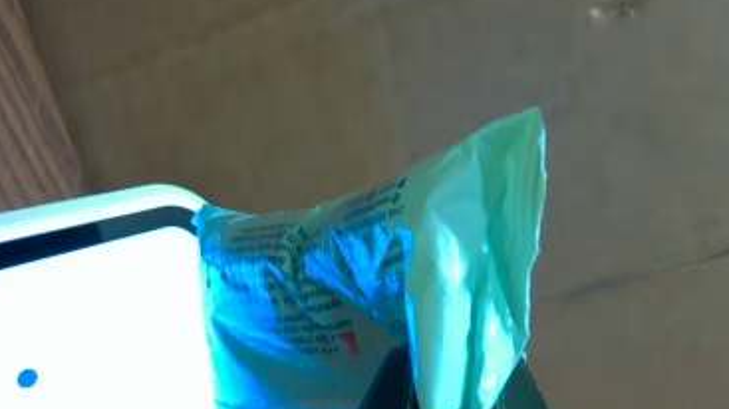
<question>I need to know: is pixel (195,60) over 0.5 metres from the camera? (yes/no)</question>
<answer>No</answer>
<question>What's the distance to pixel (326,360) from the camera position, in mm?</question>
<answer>121</answer>
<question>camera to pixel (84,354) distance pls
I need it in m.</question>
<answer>0.177</answer>
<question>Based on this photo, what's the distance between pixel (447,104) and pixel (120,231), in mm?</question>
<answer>123</answer>
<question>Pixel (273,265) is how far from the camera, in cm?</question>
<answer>12.8</answer>
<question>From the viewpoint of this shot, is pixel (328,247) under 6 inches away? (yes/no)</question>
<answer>Yes</answer>
